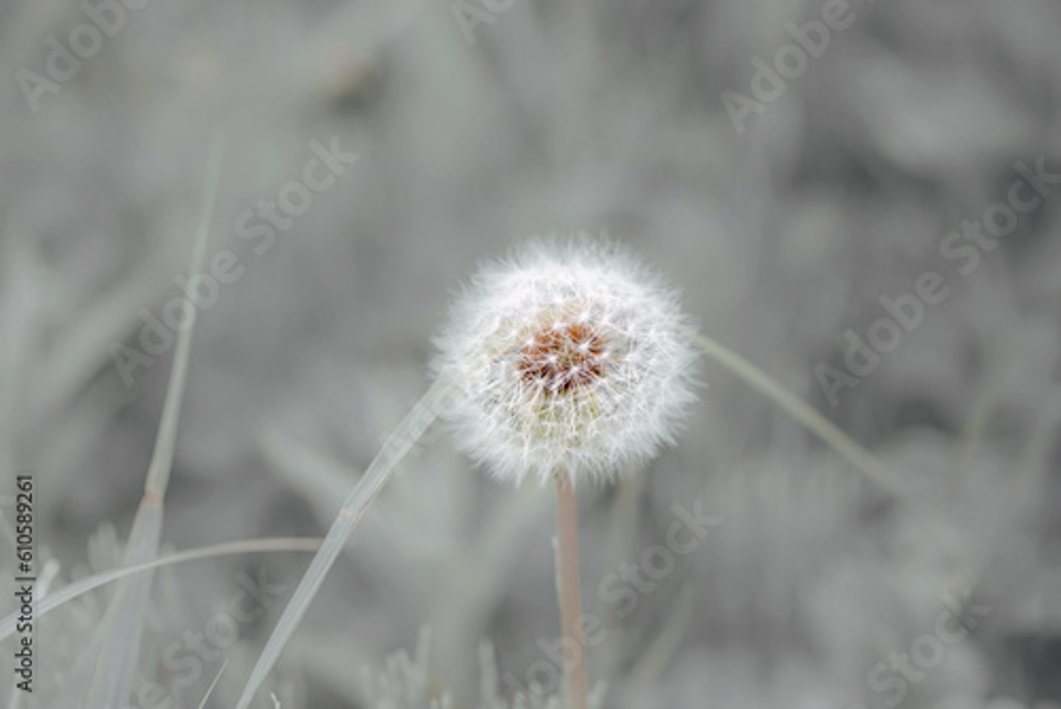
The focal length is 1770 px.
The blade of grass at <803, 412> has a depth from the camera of 329 millimeters.
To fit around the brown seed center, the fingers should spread 14 millimeters.
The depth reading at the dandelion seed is 291 millimeters.
